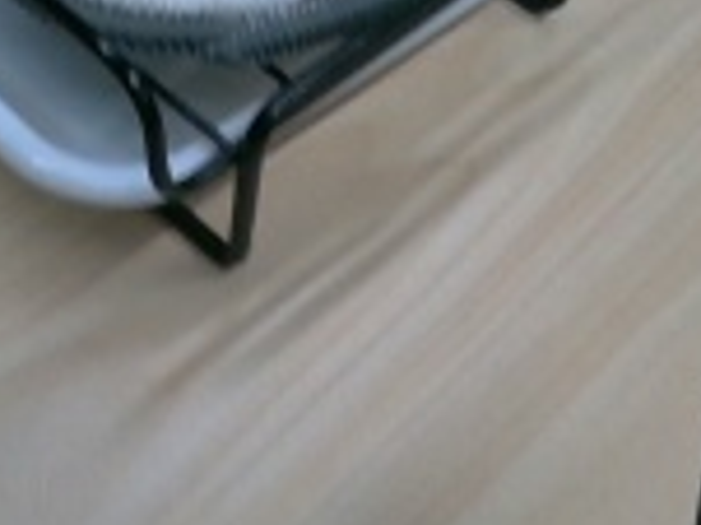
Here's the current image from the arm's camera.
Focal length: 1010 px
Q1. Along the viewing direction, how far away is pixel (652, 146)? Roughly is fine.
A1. 23 centimeters

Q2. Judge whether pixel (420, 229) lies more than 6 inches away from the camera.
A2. yes

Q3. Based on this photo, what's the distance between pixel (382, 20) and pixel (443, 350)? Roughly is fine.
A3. 6 centimeters

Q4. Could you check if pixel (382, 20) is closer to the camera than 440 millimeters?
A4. yes

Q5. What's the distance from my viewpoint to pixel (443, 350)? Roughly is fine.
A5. 19 centimeters

